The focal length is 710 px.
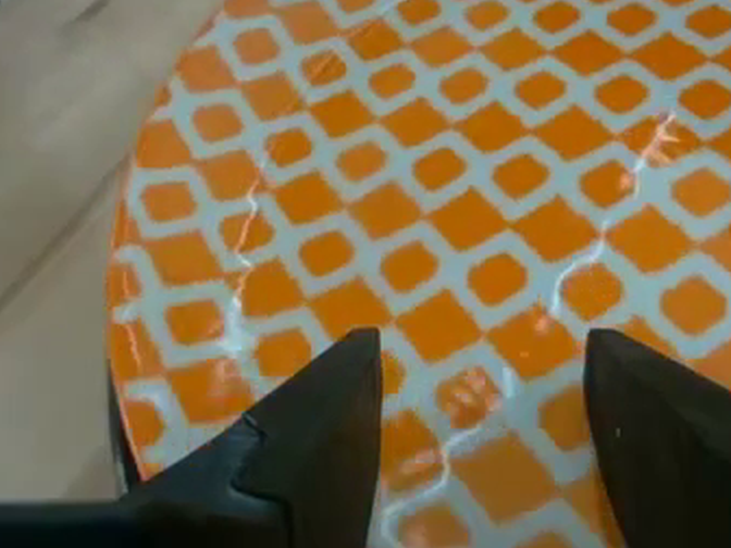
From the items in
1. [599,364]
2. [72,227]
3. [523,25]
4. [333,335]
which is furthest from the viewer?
[72,227]

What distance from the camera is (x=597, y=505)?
11.0 cm

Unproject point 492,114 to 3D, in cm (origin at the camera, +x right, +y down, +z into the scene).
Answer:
(2.9, -3.6, 15.5)

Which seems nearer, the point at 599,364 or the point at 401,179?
the point at 599,364

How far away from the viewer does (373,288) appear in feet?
0.46

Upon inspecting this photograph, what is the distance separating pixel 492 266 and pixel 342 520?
2.77 inches

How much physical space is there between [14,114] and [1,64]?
0.094ft

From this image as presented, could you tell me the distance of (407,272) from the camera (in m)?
0.14

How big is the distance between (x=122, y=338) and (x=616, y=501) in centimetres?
9.4

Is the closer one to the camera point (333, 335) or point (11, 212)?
point (333, 335)

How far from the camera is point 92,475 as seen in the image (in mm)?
150

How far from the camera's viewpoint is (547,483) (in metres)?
0.12

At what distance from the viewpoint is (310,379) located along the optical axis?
0.09 m

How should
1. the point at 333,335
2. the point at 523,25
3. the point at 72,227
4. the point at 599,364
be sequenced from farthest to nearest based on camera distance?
the point at 72,227 > the point at 523,25 > the point at 333,335 > the point at 599,364

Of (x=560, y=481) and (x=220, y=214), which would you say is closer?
(x=560, y=481)

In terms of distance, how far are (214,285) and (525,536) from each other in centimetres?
7.8

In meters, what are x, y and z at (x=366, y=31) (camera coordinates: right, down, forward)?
(0.000, -0.060, 0.172)

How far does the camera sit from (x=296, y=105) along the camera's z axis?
0.17 m

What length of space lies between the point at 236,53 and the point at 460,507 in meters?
0.12

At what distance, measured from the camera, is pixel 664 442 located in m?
0.08

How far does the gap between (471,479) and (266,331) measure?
0.05 meters

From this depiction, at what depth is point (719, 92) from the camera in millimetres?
142

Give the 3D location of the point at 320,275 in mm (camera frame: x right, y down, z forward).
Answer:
(-9, 0, 146)
